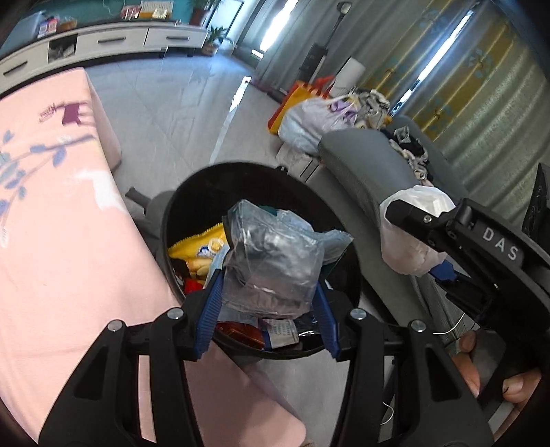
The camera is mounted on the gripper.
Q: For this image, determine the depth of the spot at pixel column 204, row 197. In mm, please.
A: about 217 mm
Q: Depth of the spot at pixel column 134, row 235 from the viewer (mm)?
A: about 144 mm
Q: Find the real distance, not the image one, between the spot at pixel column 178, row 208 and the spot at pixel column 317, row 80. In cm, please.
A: about 113.8 cm
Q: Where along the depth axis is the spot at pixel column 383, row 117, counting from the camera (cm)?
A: about 93.4 cm
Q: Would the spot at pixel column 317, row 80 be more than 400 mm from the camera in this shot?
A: yep
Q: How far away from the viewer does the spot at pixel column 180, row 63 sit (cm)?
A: about 131.7 cm
